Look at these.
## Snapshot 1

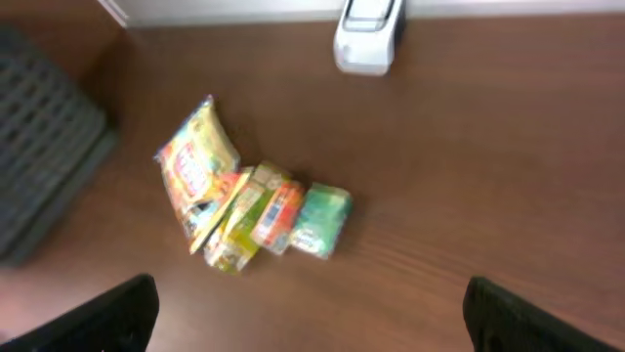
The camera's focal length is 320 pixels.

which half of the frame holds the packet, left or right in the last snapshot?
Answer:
left
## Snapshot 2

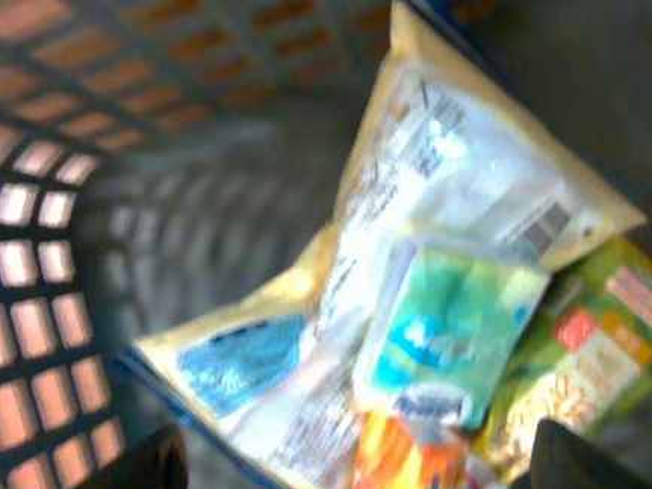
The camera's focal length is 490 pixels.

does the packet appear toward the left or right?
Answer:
right
